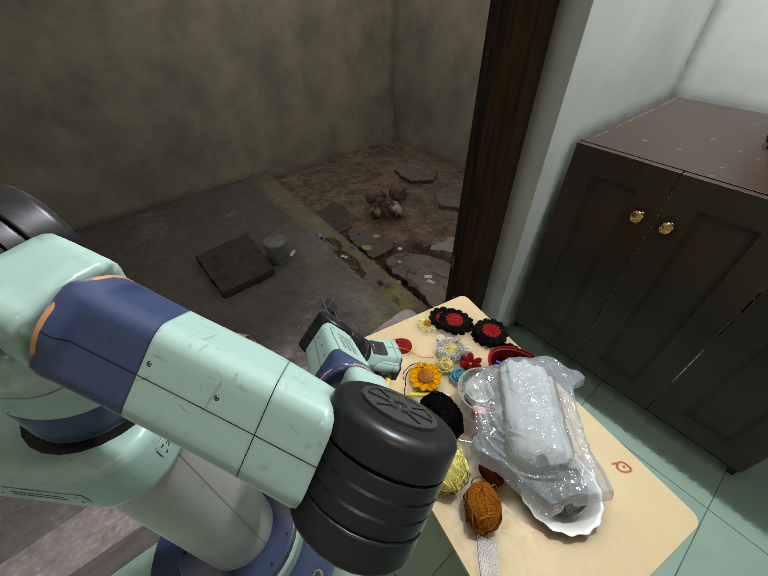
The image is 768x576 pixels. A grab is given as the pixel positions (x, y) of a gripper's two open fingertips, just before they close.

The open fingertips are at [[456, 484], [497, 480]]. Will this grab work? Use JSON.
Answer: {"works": false, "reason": "slips"}

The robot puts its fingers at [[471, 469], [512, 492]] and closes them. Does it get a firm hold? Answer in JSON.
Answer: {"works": false, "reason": "misses"}

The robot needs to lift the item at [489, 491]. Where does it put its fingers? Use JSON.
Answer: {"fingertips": [[459, 504], [505, 507]]}

